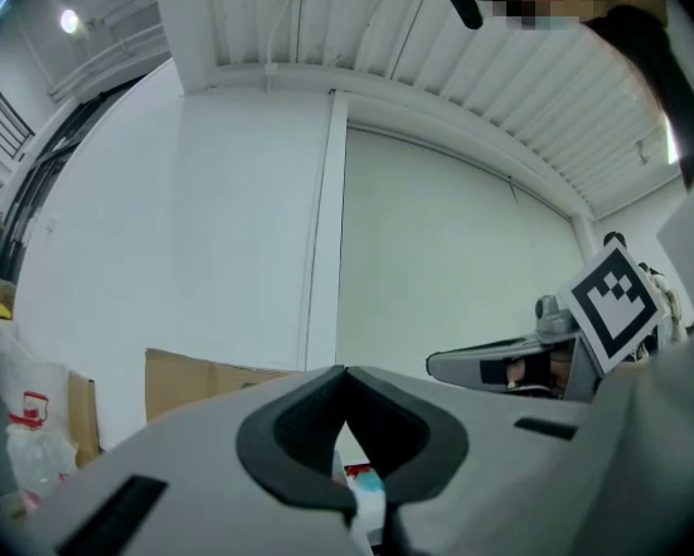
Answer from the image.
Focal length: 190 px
Prompt: Tell me how far it is between point (367, 148) and point (435, 366). [feet] Number only.
Response: 4.9

Prompt: How far away does point (411, 156) sit from the point where this was shot in feet? Number only.
Response: 4.3

Prompt: What's the distance between point (455, 201) and point (422, 191) in feet? Number only.
Response: 1.0

